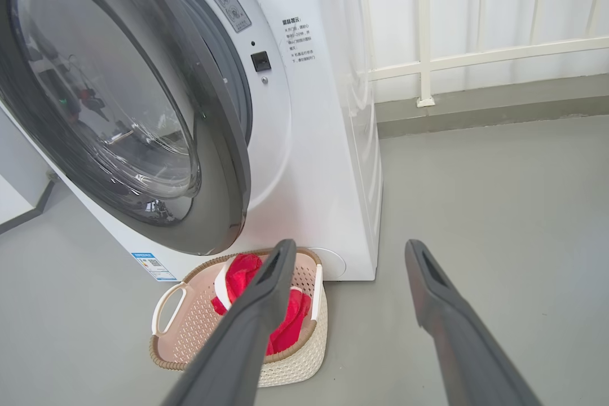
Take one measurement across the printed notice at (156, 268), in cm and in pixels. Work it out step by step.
Actual span ≈ 10.7 cm
Endpoints: (140, 252), (168, 281)
Apparent span = √((168 − 140)² + (281 − 252)²) = 40 px
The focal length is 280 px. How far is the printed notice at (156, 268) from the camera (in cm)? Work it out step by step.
Depth = focal length × actual span / apparent span = 280 × 10.7 / 40 = 74.9 cm
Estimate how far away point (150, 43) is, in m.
0.231
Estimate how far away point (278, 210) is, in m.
0.517
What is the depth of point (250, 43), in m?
0.357
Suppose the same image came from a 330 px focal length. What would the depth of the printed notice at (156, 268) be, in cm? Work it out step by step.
Depth = focal length × actual span / apparent span = 330 × 10.7 / 40 = 88.3 cm
